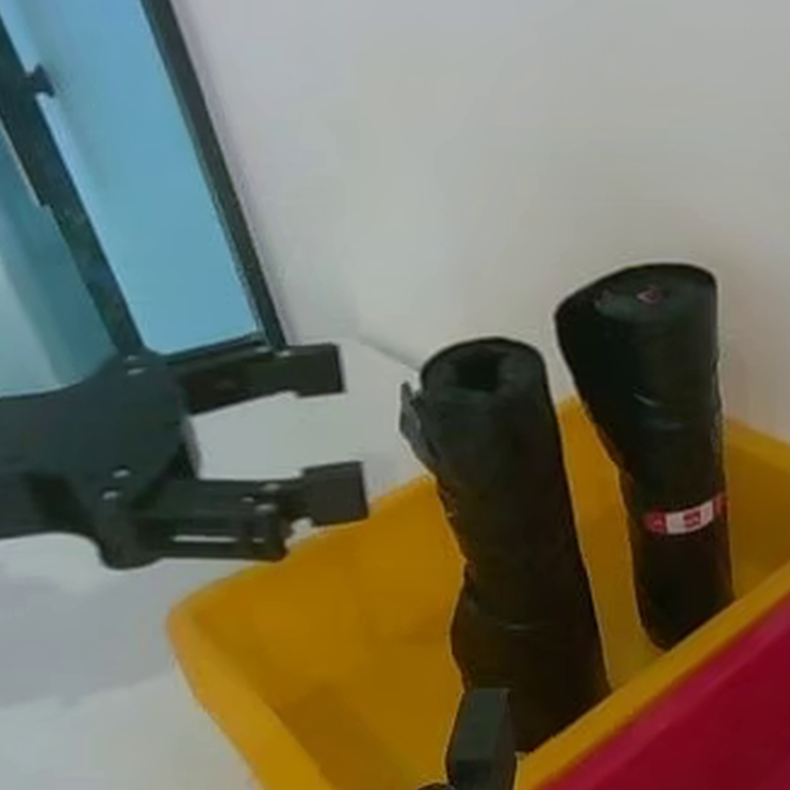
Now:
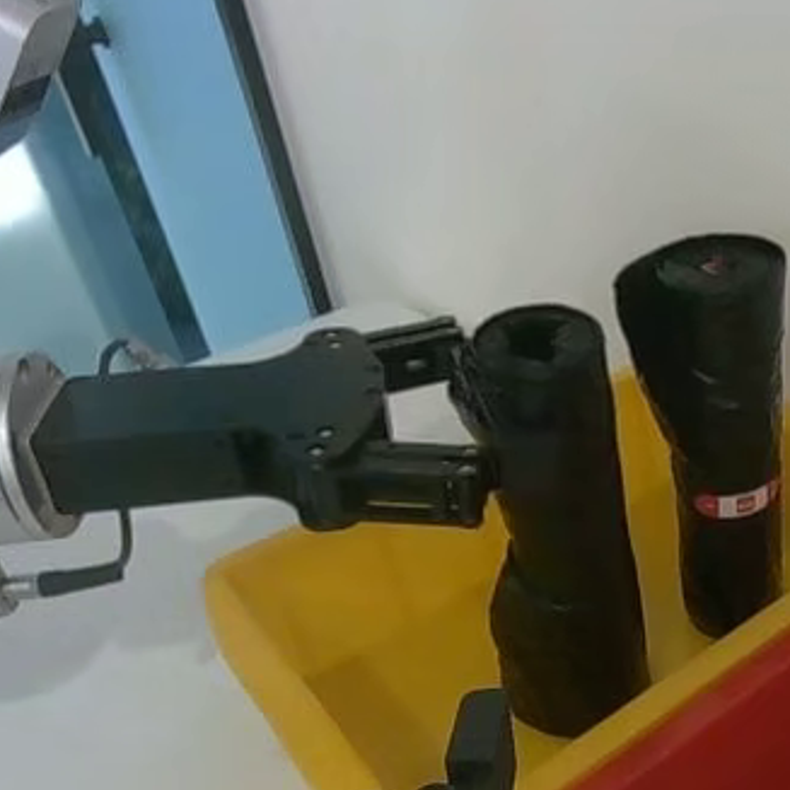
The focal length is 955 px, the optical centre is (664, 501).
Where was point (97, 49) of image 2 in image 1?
[41, 98]
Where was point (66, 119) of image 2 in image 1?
[10, 167]
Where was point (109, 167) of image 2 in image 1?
[57, 214]
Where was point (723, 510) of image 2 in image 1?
[671, 526]
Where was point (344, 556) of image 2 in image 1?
[308, 588]
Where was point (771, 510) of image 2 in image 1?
[718, 524]
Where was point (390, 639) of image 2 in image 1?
[355, 666]
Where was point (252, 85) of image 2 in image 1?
[199, 131]
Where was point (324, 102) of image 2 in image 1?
[272, 146]
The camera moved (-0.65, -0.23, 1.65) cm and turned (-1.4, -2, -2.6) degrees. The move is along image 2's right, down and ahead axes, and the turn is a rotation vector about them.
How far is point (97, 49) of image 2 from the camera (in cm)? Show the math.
Same point in image 1: (41, 98)
Lens distortion: too large to triangulate
Estimated depth ≈ 143.6 cm
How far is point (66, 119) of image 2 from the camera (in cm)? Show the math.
Same point in image 1: (10, 167)
Lens distortion: too large to triangulate
Estimated depth ≈ 150.9 cm
